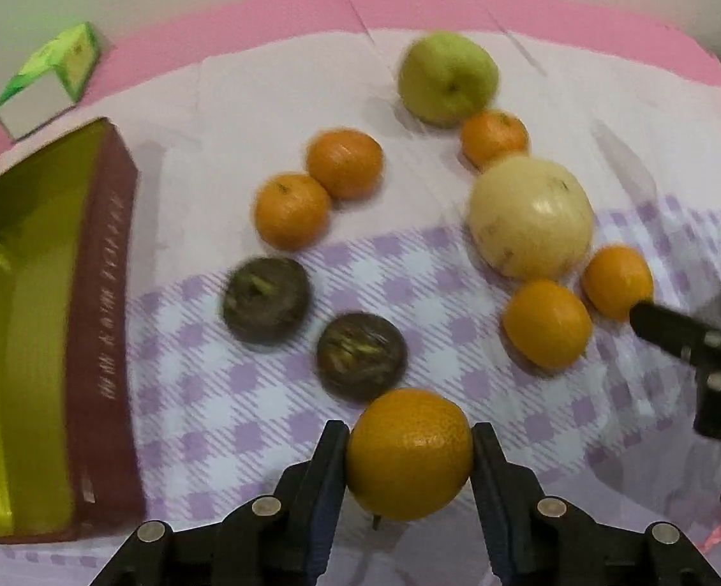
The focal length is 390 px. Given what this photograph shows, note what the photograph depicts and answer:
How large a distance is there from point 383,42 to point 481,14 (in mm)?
149

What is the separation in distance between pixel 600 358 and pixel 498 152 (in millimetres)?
124

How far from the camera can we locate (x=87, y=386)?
132 mm

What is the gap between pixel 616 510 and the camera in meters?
0.134

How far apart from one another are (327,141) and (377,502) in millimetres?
166

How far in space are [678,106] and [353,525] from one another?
50.2 centimetres

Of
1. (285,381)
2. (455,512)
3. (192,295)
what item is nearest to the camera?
(455,512)

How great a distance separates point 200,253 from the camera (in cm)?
20.1

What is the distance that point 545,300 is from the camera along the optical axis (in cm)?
15.2

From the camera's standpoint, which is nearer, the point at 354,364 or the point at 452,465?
the point at 452,465

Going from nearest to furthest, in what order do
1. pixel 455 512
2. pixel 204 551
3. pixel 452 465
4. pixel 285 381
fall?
1. pixel 204 551
2. pixel 452 465
3. pixel 455 512
4. pixel 285 381

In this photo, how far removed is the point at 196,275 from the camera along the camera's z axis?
0.195 meters

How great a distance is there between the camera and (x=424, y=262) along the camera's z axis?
7.64 inches

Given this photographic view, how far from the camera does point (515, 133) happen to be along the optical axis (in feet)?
0.651

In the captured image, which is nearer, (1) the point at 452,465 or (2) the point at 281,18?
(1) the point at 452,465

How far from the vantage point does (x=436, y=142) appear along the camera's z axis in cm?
23.7

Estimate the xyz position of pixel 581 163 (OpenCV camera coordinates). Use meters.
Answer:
(0.151, -0.095, 0.234)

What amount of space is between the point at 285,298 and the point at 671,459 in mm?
208

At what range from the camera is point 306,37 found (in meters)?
0.313

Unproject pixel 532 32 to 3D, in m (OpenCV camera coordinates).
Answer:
(0.177, -0.295, 0.335)

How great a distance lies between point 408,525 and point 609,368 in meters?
0.123

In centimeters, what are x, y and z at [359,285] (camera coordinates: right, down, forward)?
(0.0, -0.4, 18.9)
